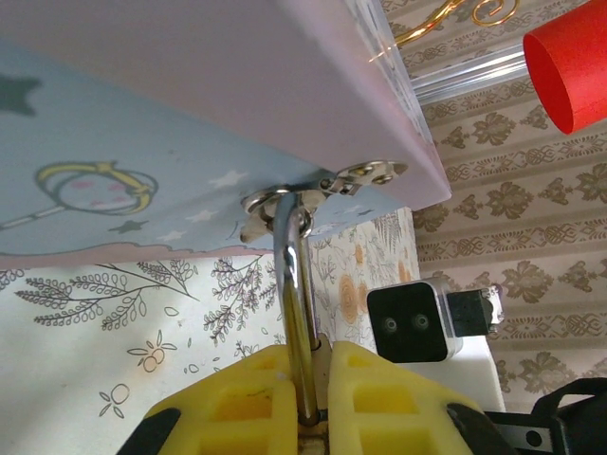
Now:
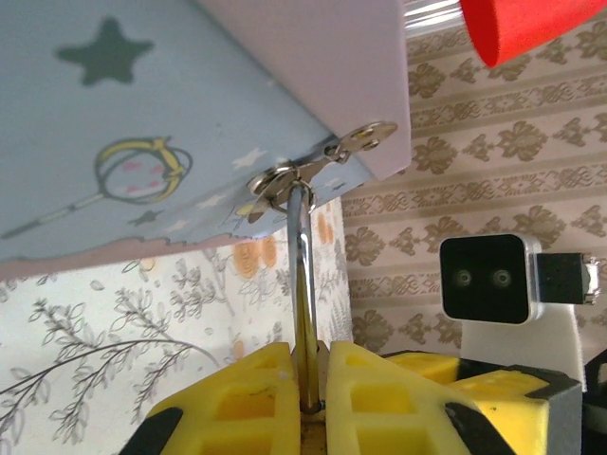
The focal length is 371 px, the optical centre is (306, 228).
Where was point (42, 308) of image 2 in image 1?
[239, 347]
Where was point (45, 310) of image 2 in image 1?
[241, 348]
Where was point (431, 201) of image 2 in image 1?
[507, 245]
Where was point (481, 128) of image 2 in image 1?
[557, 172]
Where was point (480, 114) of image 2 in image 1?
[555, 158]
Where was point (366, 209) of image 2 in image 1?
[441, 254]
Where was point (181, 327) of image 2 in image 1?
hidden
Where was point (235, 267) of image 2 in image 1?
[342, 314]
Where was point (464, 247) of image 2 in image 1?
moved
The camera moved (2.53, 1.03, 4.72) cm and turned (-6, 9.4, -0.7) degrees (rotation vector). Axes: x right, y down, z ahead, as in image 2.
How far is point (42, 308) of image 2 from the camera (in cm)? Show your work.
In image 1: (239, 347)
Lens distortion: small
With the camera's turn undone = (239, 347) rotated by (6, -9.4, 0.7) degrees = (175, 308)
Parallax in x = 175 - 42 = 133 px
Pixels from centre = 175 - 306 = -131 px
Depth = (focal length · move right - pixels from centre · move ahead) / parallax = (371 · 2.53 - (-131) · 4.72) / 133 = (938.63 - (-618.32)) / 133 = 1556.95 / 133 = 11.7 cm
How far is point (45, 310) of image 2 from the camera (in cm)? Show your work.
In image 1: (241, 348)
Lens distortion: small
With the camera's turn undone = (241, 348) rotated by (6, -9.4, 0.7) degrees = (177, 309)
Parallax in x = 177 - 45 = 132 px
Pixels from centre = 177 - 306 = -129 px
Depth = (focal length · move right - pixels from centre · move ahead) / parallax = (371 · 2.53 - (-129) · 4.72) / 132 = (938.63 - (-608.88)) / 132 = 1547.51 / 132 = 11.7 cm
